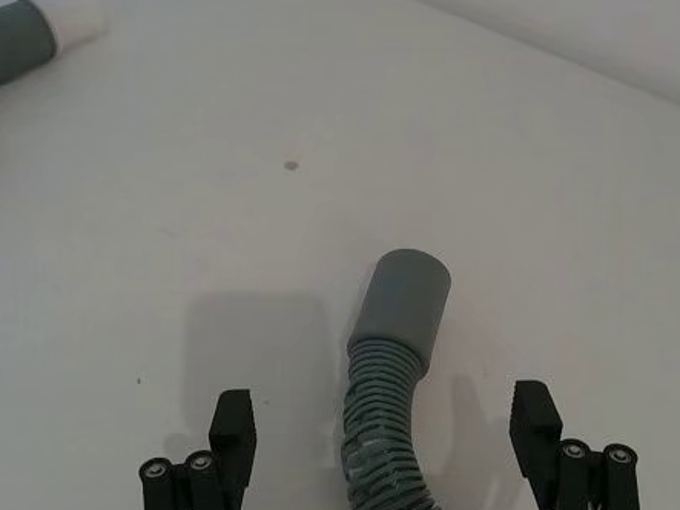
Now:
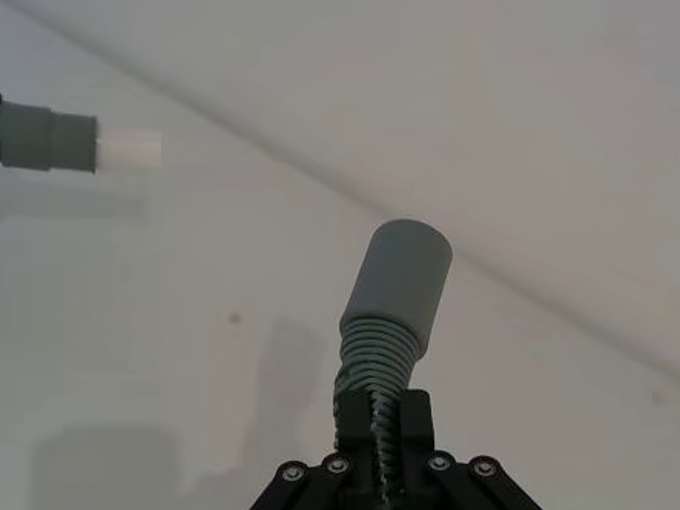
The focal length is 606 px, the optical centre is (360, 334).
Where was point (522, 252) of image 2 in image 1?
[634, 41]
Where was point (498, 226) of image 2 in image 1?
[599, 10]
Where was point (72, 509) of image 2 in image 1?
[114, 410]
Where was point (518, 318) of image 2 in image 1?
[632, 127]
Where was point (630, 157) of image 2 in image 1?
out of view
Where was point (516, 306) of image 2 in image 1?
[629, 112]
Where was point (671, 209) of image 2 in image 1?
out of view
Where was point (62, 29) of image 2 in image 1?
out of view
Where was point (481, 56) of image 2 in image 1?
out of view
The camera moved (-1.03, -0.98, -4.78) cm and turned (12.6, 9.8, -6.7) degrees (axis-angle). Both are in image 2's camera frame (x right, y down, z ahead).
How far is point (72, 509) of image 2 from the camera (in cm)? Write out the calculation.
Match in image 1: (114, 410)
Lens distortion: small
With the camera's turn undone = (114, 410) rotated by (-12.6, -9.8, 6.7) degrees = (-51, 525)
Disparity in x = -51 - 72 = -123 px
Pixels from centre = -51 - 360 = -411 px
Depth = (focal length * move right - pixels from centre * move ahead) / disparity = (606 * (-1.03) - (-411) * (-4.78)) / (-123) = (-624.18 - 1964.58) / (-123) = -2588.76 / (-123) = 21.0 cm
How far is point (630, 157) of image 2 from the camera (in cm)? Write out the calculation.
Match in image 1: out of view, so can't triangulate
Estimated depth: about 34.8 cm
